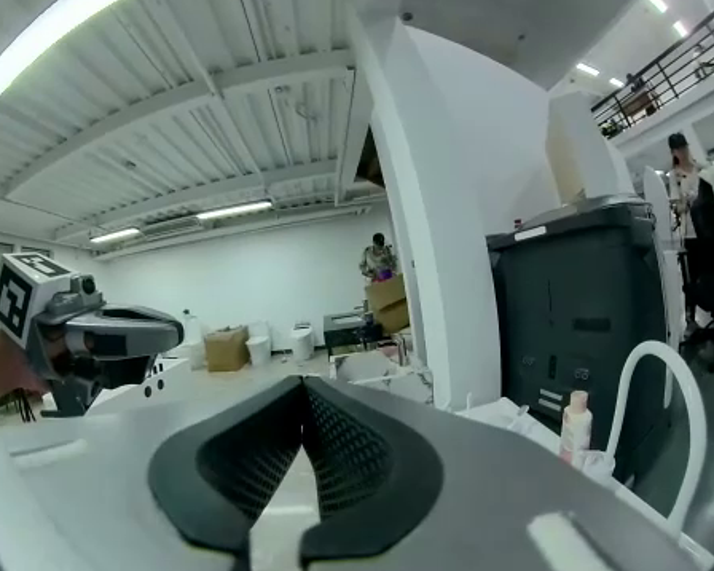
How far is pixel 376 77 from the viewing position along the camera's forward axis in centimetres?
97.8

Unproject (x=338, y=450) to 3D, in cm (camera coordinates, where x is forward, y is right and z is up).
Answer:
(8.5, -0.5, -6.4)

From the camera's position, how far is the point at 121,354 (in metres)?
0.14

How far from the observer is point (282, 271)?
4481 mm

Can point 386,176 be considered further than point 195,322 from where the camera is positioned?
No

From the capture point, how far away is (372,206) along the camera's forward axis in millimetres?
4548

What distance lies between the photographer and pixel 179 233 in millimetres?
3799

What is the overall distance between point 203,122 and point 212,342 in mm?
3420

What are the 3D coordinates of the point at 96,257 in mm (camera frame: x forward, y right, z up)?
(3386, -5669, 511)

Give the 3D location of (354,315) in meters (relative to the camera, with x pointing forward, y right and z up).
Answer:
(2.804, -0.023, -0.342)

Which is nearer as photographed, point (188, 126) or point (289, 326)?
point (188, 126)

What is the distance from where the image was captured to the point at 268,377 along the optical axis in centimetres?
340.0

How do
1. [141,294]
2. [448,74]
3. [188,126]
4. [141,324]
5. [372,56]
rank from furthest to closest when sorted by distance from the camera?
[141,294] > [448,74] > [188,126] > [372,56] > [141,324]

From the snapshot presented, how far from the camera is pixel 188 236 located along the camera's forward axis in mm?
3907

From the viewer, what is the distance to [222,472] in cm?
5.8

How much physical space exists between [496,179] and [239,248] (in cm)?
432.6

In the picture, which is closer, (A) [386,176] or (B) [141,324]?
(B) [141,324]

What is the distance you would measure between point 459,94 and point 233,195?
331.2cm

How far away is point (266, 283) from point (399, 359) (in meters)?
3.73

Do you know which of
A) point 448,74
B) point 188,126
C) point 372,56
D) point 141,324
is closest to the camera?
point 141,324

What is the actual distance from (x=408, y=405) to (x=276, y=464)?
0.198 feet

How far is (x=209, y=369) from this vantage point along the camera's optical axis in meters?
3.63

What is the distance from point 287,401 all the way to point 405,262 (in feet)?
6.14
